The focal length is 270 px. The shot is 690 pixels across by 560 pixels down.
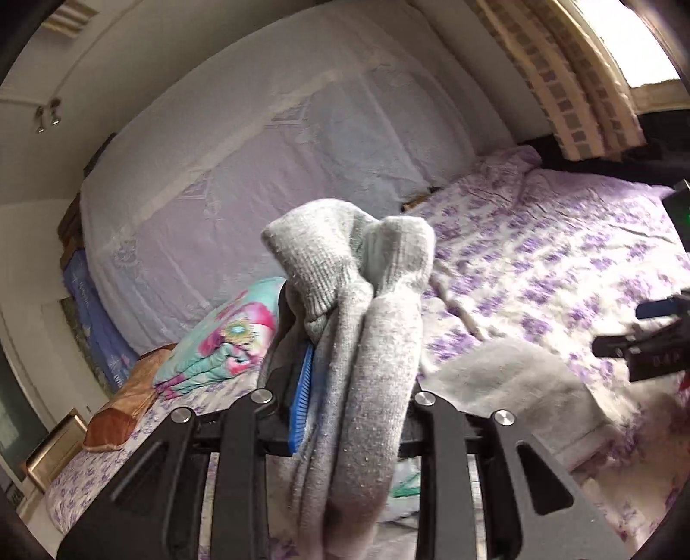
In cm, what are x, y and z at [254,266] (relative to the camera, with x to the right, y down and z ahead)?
(-33.1, -6.0, 95.0)

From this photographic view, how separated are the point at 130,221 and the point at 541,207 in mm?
1476

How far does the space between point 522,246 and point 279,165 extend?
79.0cm

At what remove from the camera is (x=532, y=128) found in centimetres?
64.2

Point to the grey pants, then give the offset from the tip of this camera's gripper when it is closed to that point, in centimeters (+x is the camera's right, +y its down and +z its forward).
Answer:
(357, 310), offset (0.5, -2.5, -3.5)

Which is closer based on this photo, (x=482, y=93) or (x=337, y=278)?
(x=337, y=278)

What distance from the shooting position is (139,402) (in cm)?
59.2

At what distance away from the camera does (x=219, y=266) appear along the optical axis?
0.943 meters

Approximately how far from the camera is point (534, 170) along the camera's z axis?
61.9cm

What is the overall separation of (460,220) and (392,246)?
0.697m

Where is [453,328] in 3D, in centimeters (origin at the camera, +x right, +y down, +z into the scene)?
(16.0, 6.8, 35.7)

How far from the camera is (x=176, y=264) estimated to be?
36.21 inches

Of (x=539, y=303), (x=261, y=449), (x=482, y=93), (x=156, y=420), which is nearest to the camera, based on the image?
(x=261, y=449)

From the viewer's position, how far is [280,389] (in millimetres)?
84

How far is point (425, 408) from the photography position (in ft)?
0.238

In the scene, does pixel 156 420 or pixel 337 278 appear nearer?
pixel 337 278

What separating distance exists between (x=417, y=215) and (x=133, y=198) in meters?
1.170

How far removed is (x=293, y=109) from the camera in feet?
2.617
